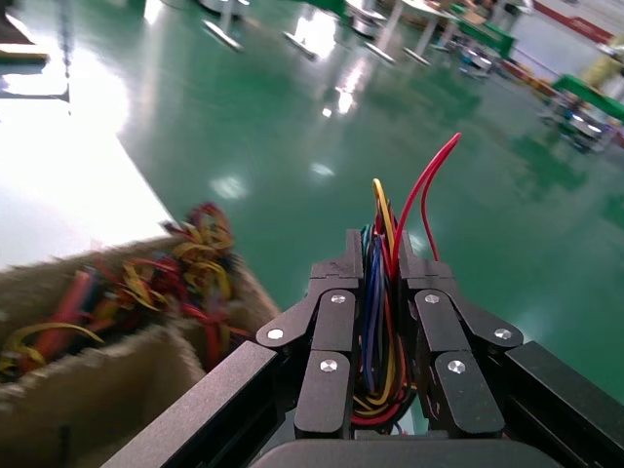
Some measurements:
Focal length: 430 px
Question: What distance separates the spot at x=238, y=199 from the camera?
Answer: 79.6 inches

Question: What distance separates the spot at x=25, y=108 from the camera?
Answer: 59.2 inches

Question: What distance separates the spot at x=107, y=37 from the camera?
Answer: 113.0 inches

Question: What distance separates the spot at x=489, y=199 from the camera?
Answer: 104.5 inches

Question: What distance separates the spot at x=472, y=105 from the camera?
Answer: 150.0 inches

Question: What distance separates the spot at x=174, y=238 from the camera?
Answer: 20.0 inches

